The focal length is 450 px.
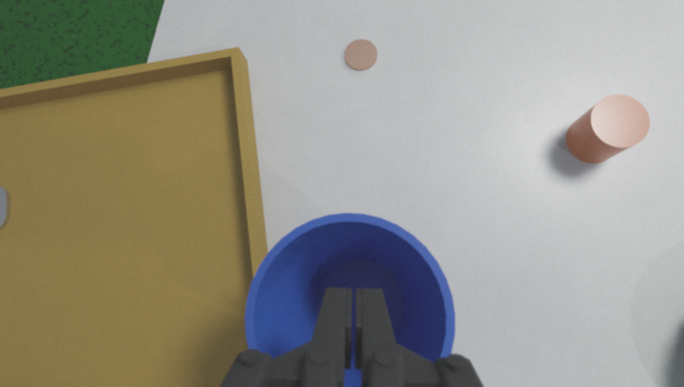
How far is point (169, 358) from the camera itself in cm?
23.4

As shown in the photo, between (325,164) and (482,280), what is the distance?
103mm

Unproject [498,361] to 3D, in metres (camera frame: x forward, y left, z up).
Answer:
(0.222, -0.077, -0.083)

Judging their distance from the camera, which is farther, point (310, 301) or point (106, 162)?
point (106, 162)

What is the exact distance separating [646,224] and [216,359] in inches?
9.02

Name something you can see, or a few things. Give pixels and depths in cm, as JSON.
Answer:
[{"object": "cylinder", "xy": [607, 129], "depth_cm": 20.8}, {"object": "cup", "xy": [350, 265], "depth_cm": 23.3}, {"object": "tray", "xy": [129, 225], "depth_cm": 24.9}, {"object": "coin", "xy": [360, 55], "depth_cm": 25.6}]

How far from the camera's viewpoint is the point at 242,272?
23.8 cm

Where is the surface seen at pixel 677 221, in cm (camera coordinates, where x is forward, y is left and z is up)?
(22.6, -16.8, -1.4)

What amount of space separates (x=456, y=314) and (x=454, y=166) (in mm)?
77

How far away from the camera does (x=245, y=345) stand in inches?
9.10

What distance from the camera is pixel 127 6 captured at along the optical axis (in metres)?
0.281

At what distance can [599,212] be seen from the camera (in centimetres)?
23.1

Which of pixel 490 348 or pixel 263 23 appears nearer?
pixel 490 348

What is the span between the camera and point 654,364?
0.707 feet

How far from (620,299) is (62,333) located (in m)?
0.288

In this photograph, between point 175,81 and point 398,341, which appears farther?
point 175,81

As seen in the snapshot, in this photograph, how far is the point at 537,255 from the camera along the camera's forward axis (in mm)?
229

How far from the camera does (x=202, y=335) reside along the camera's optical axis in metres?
0.234
